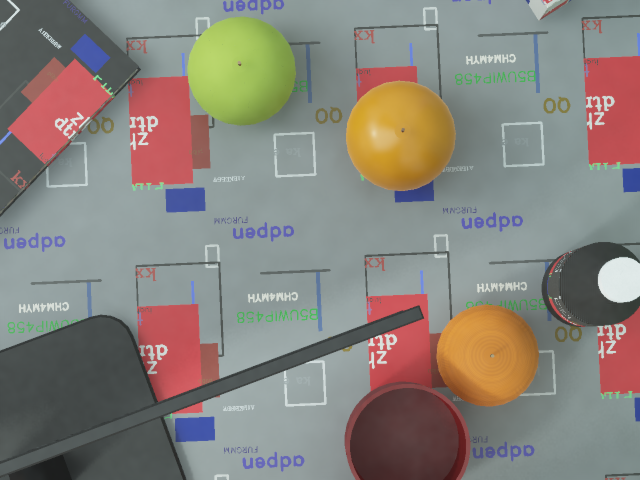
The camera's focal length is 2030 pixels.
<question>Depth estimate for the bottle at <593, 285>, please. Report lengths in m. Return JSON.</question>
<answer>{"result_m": 1.40}</answer>
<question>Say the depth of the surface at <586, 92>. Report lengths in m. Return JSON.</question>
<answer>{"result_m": 1.60}</answer>
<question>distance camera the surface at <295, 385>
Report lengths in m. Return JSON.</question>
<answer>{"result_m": 1.59}</answer>
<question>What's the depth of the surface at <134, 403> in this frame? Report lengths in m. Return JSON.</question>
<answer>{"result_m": 1.58}</answer>
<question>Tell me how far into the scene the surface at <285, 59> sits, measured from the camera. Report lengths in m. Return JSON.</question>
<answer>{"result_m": 1.54}</answer>
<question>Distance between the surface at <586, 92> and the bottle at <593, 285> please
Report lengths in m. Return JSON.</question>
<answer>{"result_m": 0.25}</answer>
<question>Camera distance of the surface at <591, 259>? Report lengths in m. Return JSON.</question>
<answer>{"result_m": 1.43}</answer>
